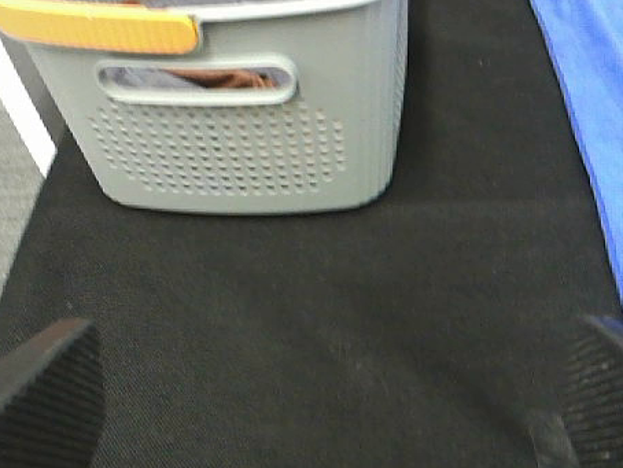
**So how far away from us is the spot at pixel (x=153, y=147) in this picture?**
461 mm

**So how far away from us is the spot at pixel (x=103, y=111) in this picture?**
442 mm

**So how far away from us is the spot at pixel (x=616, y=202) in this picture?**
495 mm

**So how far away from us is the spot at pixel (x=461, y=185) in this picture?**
521 mm

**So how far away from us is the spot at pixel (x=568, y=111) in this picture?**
561 mm

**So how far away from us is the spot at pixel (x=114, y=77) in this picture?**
423 mm

